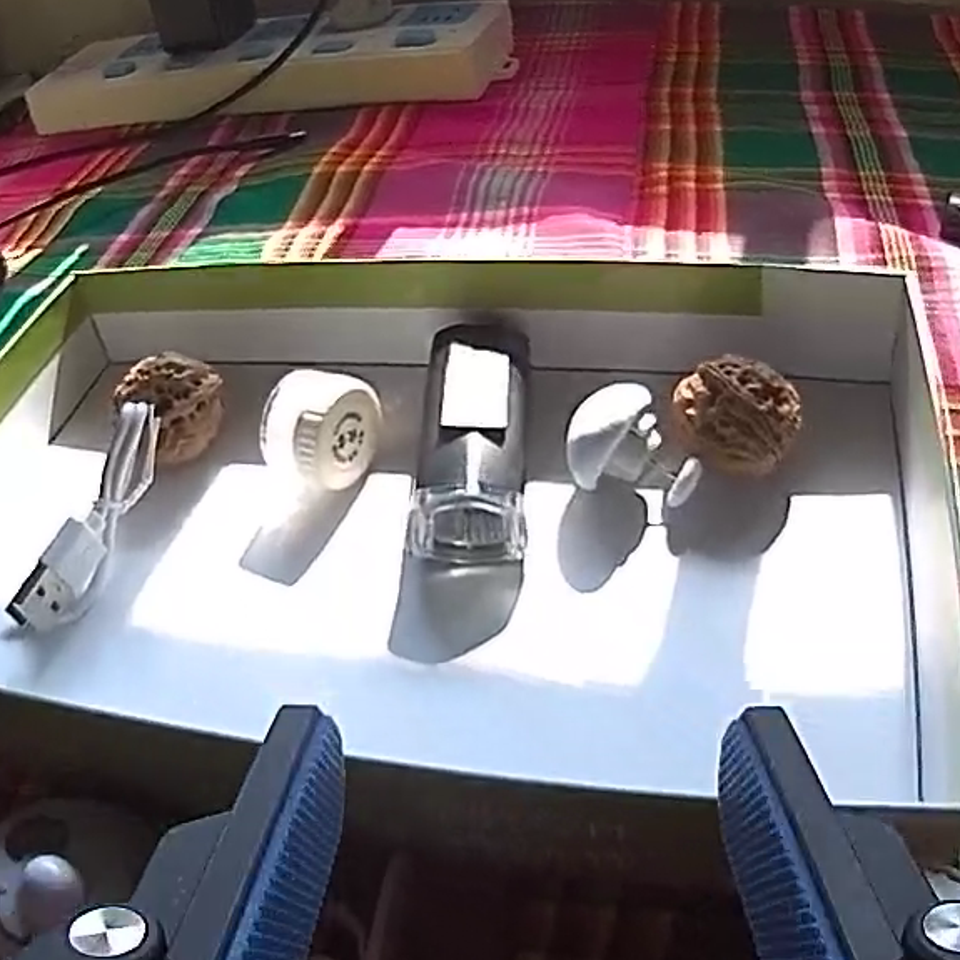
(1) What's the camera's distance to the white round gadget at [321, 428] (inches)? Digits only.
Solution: 9.4
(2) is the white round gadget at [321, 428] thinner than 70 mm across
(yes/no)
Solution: Yes.
